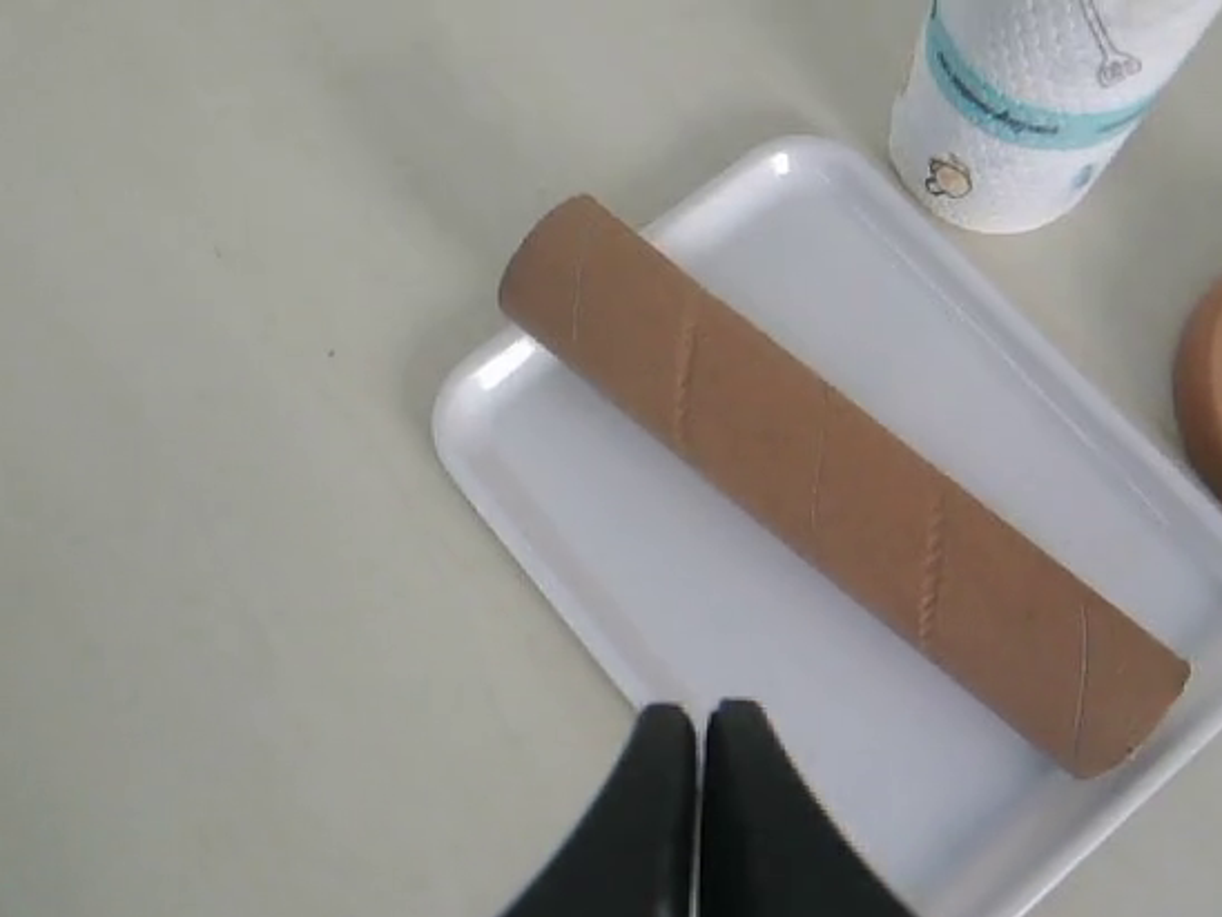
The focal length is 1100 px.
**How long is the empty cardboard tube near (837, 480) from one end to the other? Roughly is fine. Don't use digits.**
ten inches

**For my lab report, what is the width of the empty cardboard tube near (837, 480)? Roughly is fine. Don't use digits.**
two inches

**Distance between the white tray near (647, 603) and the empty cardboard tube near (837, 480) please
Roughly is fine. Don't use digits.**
three inches

